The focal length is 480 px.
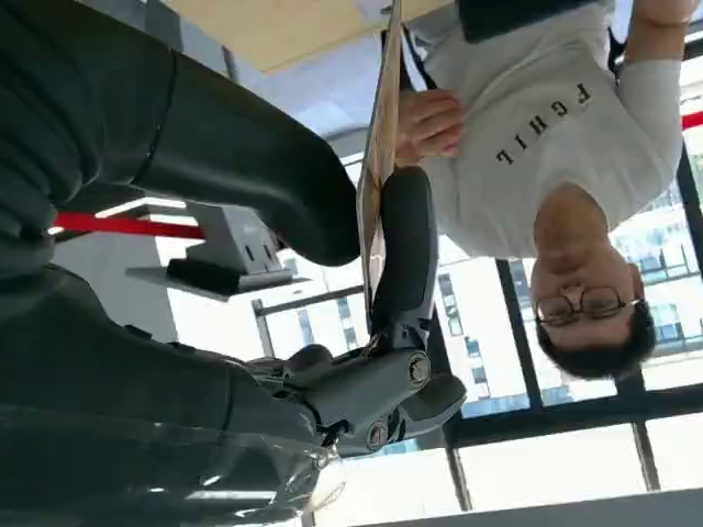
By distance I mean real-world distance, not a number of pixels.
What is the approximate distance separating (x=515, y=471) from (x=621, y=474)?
673 millimetres

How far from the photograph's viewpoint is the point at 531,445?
10.420 feet

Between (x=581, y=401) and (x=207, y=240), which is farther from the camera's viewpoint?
(x=581, y=401)

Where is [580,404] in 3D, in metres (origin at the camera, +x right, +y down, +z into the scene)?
(1.531, 0.944, 3.059)

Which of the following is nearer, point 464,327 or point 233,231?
point 233,231

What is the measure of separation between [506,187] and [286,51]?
405 millimetres

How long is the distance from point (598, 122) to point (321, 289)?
3.102 m

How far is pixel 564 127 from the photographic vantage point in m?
0.742

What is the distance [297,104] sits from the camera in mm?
2883

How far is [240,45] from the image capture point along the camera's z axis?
61.2 cm

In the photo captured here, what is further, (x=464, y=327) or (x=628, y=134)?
(x=464, y=327)

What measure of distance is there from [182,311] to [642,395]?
2942 mm

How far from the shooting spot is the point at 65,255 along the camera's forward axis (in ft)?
9.811

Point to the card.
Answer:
(377, 155)

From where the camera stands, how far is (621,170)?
73.4 cm

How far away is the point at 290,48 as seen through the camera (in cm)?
64.9

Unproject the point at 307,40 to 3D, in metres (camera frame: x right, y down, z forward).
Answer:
(-0.058, -0.298, 0.638)

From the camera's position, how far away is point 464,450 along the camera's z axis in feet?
10.955
